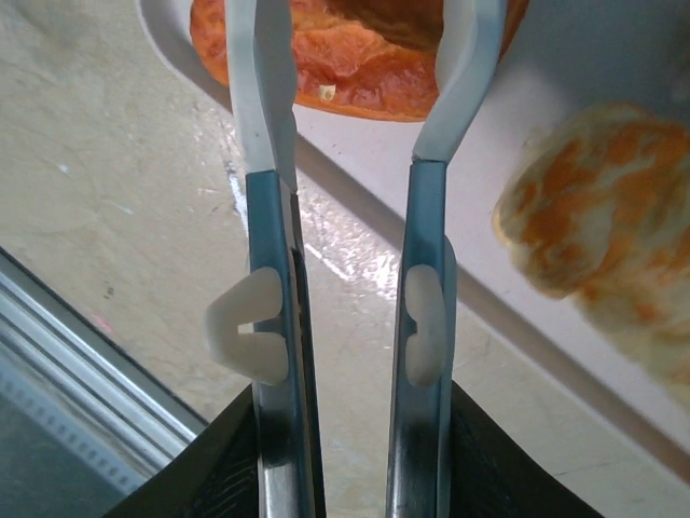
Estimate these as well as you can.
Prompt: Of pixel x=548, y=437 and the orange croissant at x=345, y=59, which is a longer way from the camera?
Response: pixel x=548, y=437

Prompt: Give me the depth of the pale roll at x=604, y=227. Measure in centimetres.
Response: 11.9

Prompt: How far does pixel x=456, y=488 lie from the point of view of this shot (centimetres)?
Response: 7.3

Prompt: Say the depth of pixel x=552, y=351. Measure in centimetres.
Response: 18.2

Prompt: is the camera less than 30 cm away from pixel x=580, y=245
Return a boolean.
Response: True

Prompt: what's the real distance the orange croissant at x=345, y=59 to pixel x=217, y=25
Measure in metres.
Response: 0.046

